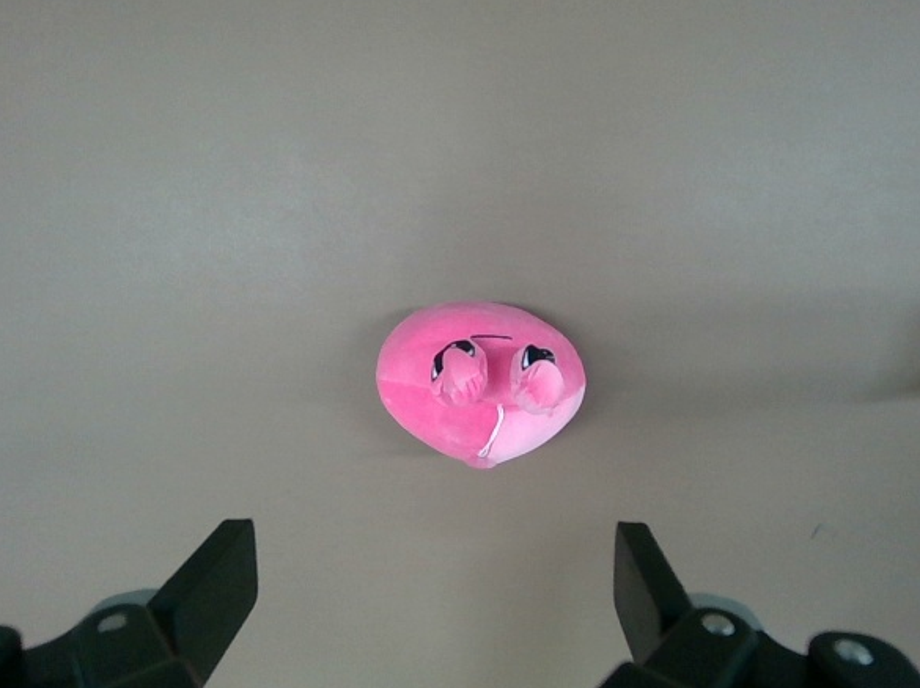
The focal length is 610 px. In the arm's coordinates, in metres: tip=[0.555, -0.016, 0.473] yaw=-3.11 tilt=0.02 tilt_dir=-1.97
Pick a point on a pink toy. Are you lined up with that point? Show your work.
Pink toy: pixel (485, 380)
Where the gripper would land: (457, 385)
Error right in the image ≈ 0.021 m
Error up in the image ≈ 0.001 m
Image right, in the arm's axes = (cos(yaw), sin(yaw)) = (cos(-3.11), sin(-3.11)) = (-1.000, -0.032)
Image up, in the arm's axes = (-sin(yaw), cos(yaw)) = (0.032, -1.000)
Move = error right × image right + error up × image up = 0.021 × (-1.000, -0.032) + 0.001 × (0.032, -1.000) = (-0.021, -0.002) m
Target = tip + move = (0.555, -0.016) + (-0.021, -0.002) = (0.534, -0.018) m
Length of the move = √((-0.021)² + (-0.002)²) = 0.021 m
Lined up (within 0.02 m)? 0.021 ≥ 0.02, so no
